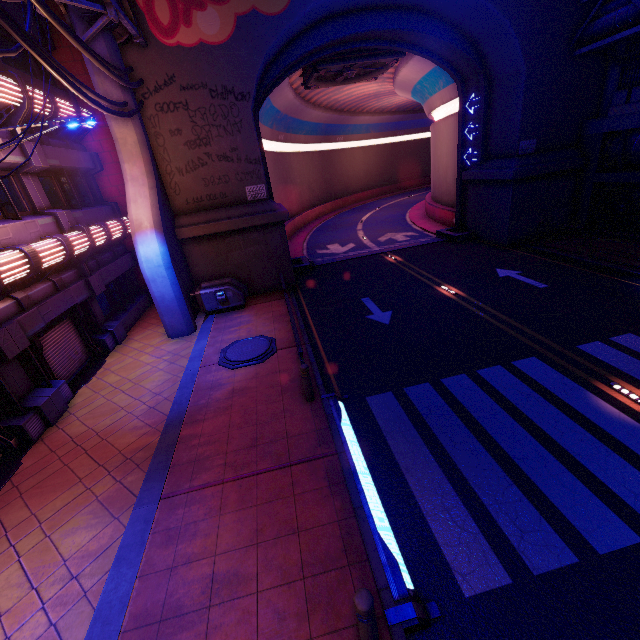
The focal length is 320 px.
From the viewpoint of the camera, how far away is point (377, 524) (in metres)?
5.39

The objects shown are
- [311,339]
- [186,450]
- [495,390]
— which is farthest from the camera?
[311,339]

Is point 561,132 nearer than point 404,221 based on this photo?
Yes

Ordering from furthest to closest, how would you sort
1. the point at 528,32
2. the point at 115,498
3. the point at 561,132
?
the point at 561,132 → the point at 528,32 → the point at 115,498

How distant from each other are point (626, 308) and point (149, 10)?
2027 centimetres

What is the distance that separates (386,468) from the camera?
6516mm

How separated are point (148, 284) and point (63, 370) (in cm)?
406

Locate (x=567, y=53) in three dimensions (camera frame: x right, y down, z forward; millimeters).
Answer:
(11916, -12831, 15406)

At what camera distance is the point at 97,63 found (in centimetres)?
900

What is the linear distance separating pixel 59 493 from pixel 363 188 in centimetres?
5166

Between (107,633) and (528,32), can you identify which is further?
(528,32)

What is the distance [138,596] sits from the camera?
16.1 ft

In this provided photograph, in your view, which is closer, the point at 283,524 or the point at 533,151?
the point at 283,524

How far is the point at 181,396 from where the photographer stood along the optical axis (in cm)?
950

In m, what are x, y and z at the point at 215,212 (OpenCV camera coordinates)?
(-4.98, -5.13, 15.26)

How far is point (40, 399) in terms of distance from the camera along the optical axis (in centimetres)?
906

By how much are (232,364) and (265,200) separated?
8.85 metres

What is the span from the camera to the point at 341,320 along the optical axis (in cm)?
1303

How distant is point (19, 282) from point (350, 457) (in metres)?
10.0

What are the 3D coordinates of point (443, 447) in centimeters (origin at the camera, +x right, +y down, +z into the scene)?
(261, 270, 677)

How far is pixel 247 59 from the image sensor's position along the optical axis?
43.7ft

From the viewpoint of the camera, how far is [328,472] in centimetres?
641

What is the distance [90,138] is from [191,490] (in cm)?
1683
